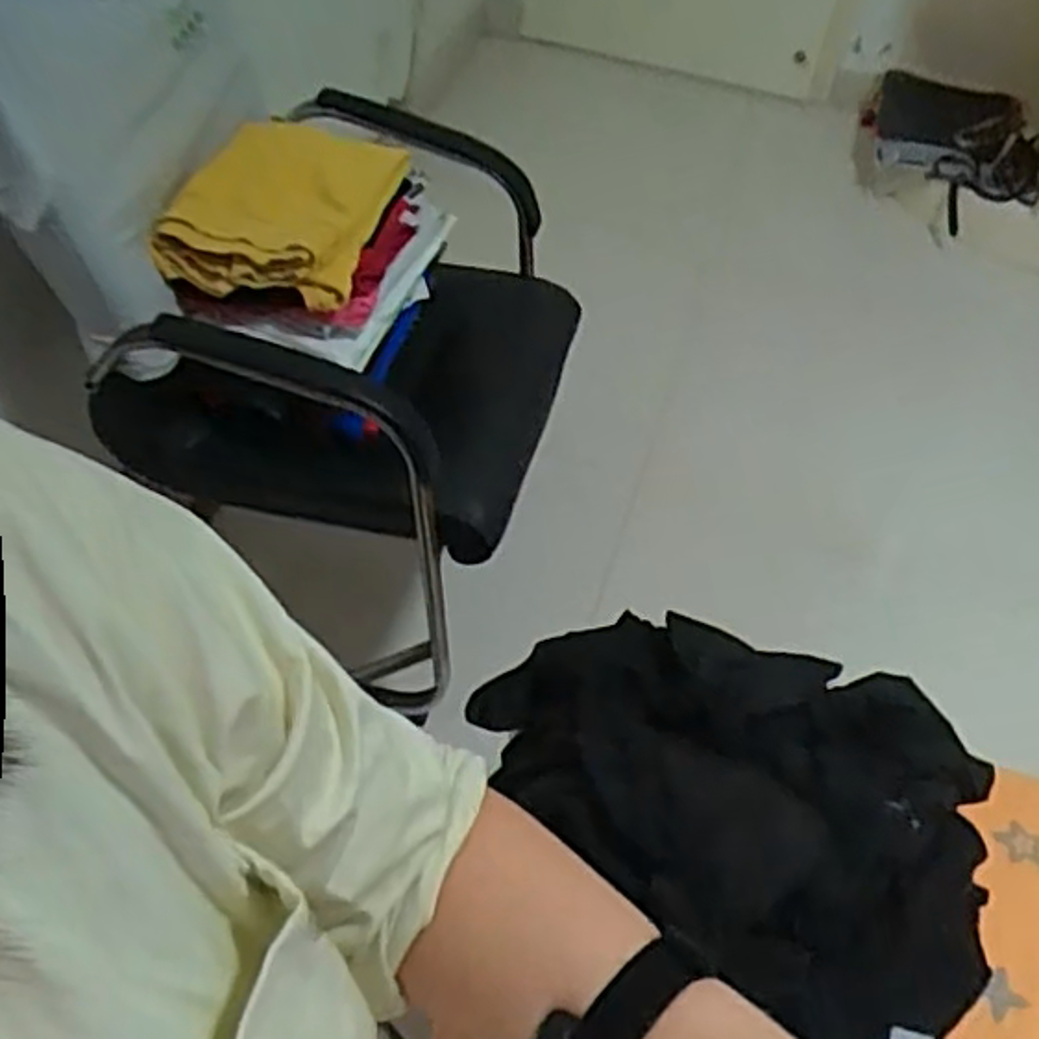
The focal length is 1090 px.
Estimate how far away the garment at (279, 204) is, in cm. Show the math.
Opposite edges: (153, 259), (407, 154)
Actual size: about 34.1 cm
Apparent size = sqrt((407 - 153)^2 + (259 - 154)^2) = 275 px
Depth = focal length * actual size / apparent size = 1090 * 34.1 / 275 = 135.2 cm
